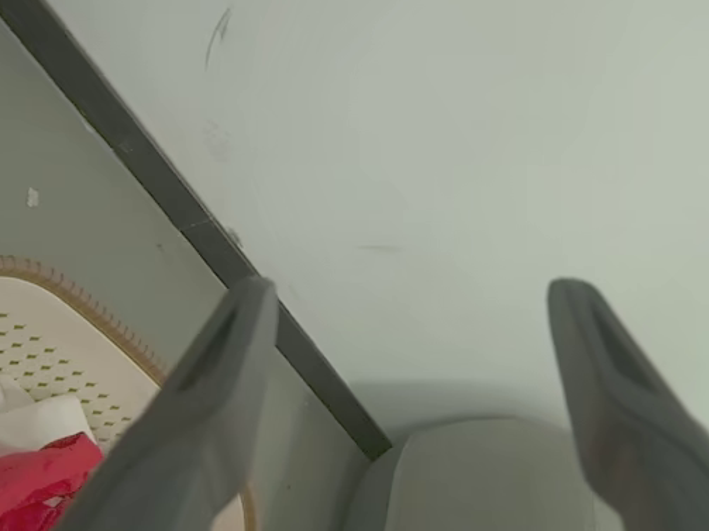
Estimate the distance between the camera and the spot at pixel 513,186. Use centimeters. Answer: 65
Estimate the distance between the camera and the spot at pixel 663,510. Use centimeters. Answer: 7
Estimate the distance between the camera and the spot at pixel 103,165. Use centimeters. Answer: 70
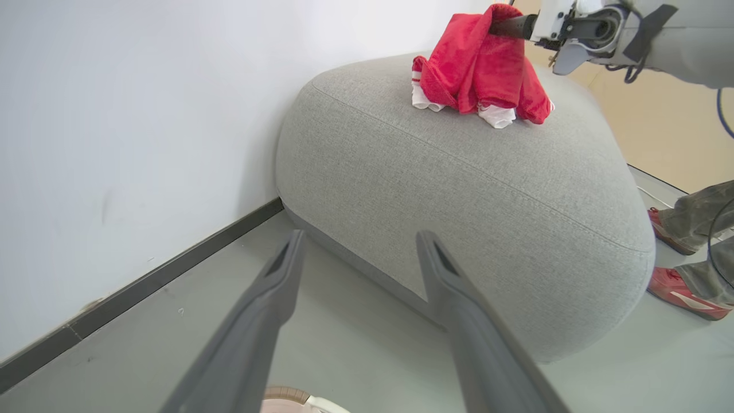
Estimate the distance between the camera and the spot at pixel 164,46. Use centimeters. Answer: 30
Estimate the distance between the camera and the spot at pixel 135,98. Use centimeters. Answer: 31
Estimate the distance between the camera and the spot at pixel 507,278. Use centimeters. Answer: 36
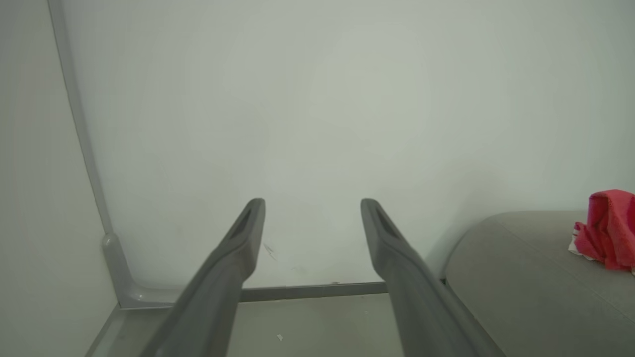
Estimate the distance between the camera and the spot at pixel 60,91. Use centimeters. Answer: 38
Estimate the distance between the camera and the spot at pixel 82,176. Use centimeters. Answer: 44
Estimate the distance between the camera and the spot at pixel 393,18. Use centimeters. Answer: 45
